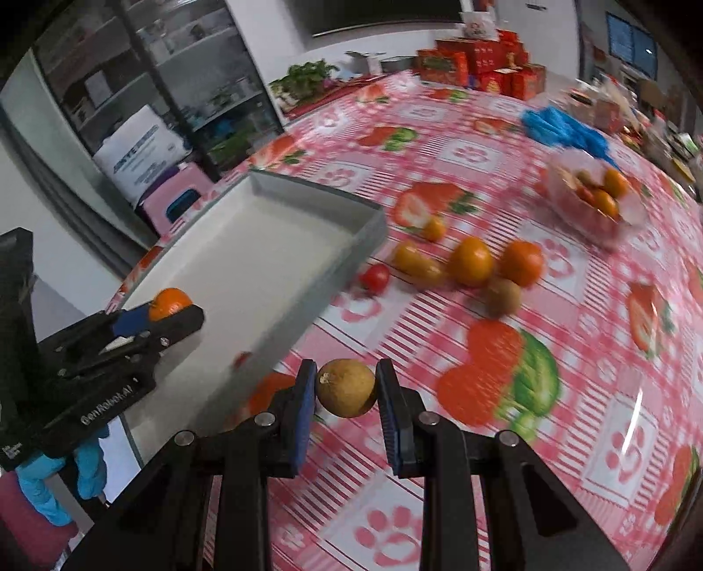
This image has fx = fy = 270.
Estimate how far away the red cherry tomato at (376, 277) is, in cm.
20.7
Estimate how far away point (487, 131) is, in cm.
30.4
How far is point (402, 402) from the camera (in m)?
0.083
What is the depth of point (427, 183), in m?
0.264
